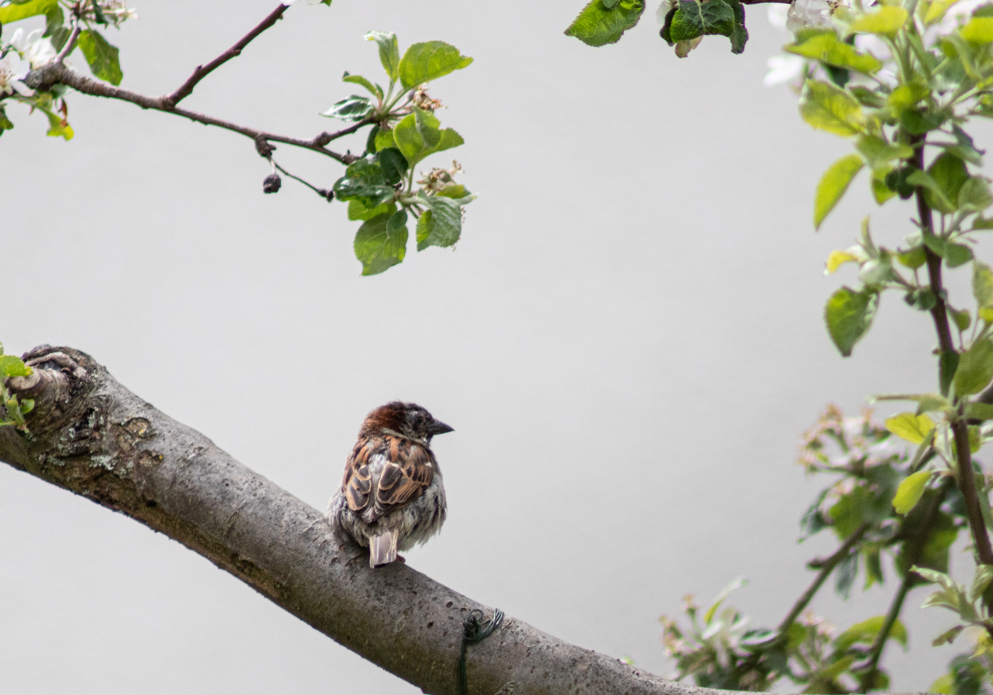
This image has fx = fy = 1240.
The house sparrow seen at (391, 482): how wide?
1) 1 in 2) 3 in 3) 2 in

2

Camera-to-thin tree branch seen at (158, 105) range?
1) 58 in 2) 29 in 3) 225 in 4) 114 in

2

